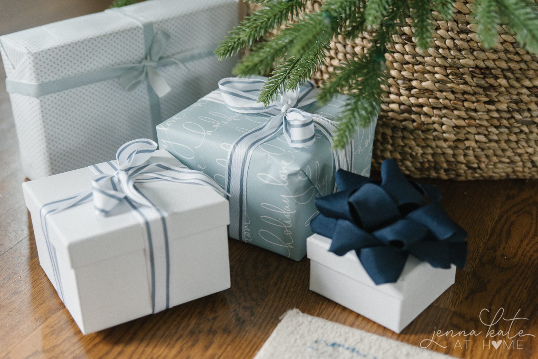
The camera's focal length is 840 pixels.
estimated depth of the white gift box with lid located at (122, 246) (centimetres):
74.7
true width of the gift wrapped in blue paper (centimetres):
17.9
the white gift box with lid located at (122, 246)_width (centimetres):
15.3
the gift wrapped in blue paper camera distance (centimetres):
84.1
